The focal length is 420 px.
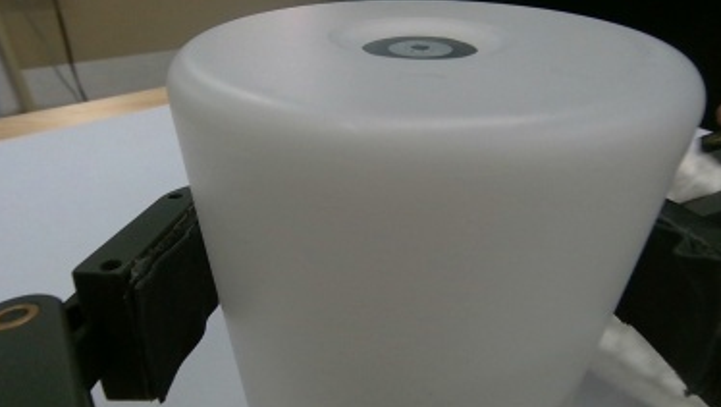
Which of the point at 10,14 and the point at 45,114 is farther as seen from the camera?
the point at 10,14

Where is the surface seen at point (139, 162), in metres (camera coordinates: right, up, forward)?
(-0.157, 0.029, 0.297)

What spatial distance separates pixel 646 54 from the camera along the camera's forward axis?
0.199 ft

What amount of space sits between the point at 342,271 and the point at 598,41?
0.177 ft

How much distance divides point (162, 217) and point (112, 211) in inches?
8.19

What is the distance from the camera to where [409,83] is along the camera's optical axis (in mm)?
51

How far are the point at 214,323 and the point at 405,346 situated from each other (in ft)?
0.529

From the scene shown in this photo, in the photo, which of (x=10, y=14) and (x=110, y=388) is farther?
(x=10, y=14)

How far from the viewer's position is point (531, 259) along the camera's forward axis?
50mm

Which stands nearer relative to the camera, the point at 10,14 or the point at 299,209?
the point at 299,209

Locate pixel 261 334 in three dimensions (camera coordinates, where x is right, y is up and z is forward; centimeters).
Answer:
(-1.6, -2.1, 6.9)

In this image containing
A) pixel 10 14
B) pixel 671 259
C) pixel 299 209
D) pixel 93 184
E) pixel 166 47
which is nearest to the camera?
pixel 299 209

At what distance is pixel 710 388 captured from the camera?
0.070 meters

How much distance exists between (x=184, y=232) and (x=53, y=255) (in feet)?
0.644

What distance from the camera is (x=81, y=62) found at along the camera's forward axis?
133.4 centimetres

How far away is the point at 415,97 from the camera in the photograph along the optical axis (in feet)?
0.157

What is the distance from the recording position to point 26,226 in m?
0.238

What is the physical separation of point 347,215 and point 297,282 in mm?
14

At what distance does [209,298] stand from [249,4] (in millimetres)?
1732

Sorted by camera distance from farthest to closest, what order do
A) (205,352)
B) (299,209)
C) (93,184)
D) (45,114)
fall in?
(45,114)
(93,184)
(205,352)
(299,209)

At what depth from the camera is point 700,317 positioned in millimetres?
69

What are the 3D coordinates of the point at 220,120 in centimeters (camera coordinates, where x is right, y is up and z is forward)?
(-1.6, 1.0, 4.9)

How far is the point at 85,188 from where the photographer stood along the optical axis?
270mm
